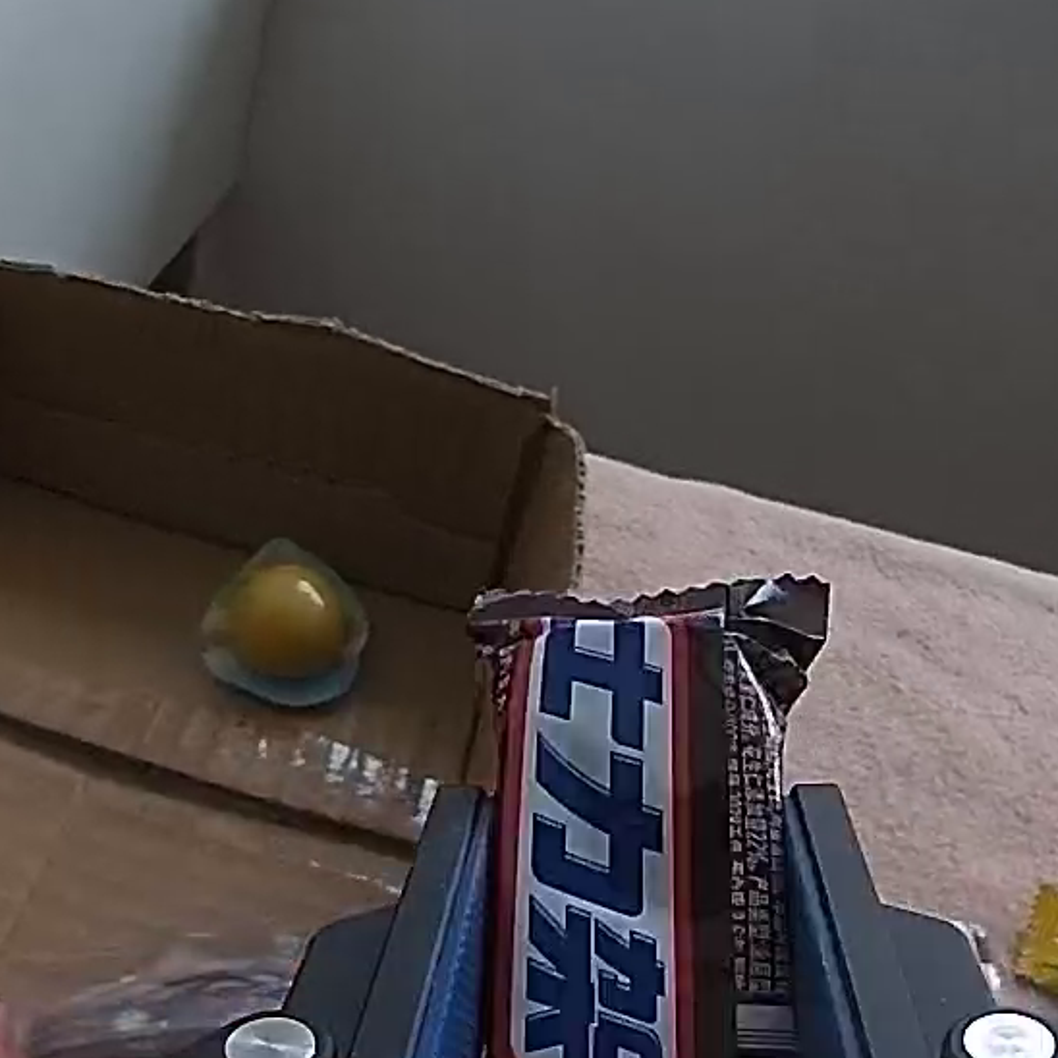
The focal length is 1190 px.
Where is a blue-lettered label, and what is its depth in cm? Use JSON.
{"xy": [589, 1012], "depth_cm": 9.7}
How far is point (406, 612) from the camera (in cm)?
29.1
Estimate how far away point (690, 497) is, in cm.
38.2
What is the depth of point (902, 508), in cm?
92.3
